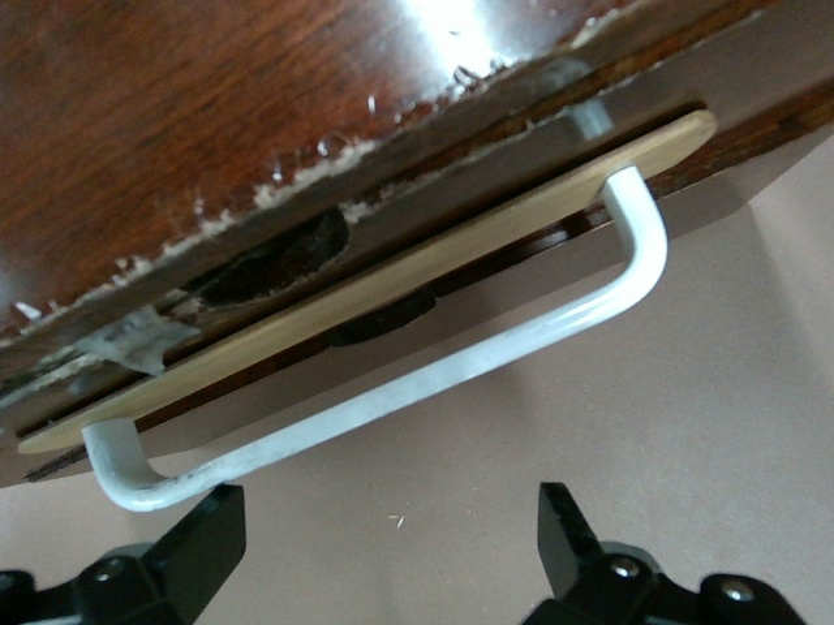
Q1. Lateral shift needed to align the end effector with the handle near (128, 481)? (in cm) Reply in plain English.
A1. It comes to 7 centimeters to the left.

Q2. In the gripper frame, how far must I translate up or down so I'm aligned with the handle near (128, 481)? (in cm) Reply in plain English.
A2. Moving 2 centimeters up aligns it.

